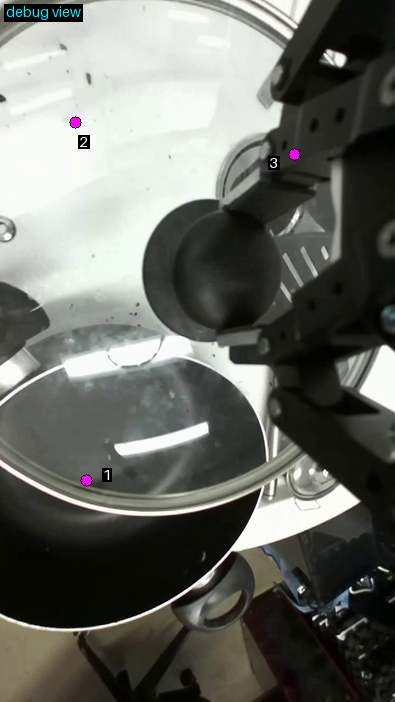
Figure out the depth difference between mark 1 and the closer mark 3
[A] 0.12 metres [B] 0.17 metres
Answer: A
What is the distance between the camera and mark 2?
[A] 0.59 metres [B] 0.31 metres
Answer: B
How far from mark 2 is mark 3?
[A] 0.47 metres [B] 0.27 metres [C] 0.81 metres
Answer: B
